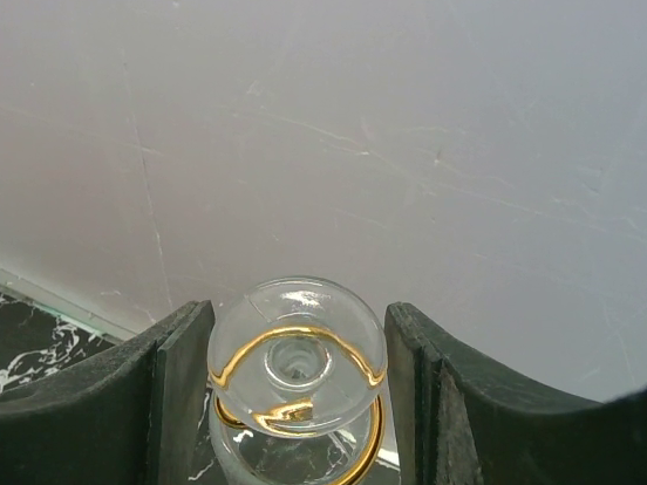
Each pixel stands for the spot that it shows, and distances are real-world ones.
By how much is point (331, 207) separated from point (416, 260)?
64 mm

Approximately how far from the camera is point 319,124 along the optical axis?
0.862 feet

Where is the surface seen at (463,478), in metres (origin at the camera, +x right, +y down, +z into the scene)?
(0.021, 0.035, 0.067)

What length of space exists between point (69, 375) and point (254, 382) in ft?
0.204

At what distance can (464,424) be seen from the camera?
2.64 inches

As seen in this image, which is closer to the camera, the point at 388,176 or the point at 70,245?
the point at 388,176

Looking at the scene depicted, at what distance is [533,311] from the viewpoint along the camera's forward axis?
28.2cm

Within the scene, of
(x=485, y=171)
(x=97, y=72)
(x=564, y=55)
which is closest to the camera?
(x=564, y=55)

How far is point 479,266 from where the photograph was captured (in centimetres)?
27.8

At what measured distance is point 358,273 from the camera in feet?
1.055

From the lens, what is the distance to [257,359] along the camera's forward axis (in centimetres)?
13.9

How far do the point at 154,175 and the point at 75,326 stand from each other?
9.88 inches

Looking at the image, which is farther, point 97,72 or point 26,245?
point 26,245

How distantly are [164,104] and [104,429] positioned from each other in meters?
0.268

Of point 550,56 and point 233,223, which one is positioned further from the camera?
point 233,223

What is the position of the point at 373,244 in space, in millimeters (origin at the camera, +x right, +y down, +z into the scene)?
(32, 1, 301)

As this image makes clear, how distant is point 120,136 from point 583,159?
295mm

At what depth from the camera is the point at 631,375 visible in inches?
11.18

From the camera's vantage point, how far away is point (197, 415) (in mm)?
119

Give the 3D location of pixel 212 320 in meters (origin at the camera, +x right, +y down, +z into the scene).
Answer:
(-0.033, 0.023, 0.137)

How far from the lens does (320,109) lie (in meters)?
0.256

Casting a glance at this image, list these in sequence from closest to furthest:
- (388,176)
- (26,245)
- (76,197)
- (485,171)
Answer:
(485,171) → (388,176) → (76,197) → (26,245)

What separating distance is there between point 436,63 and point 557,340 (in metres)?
0.188
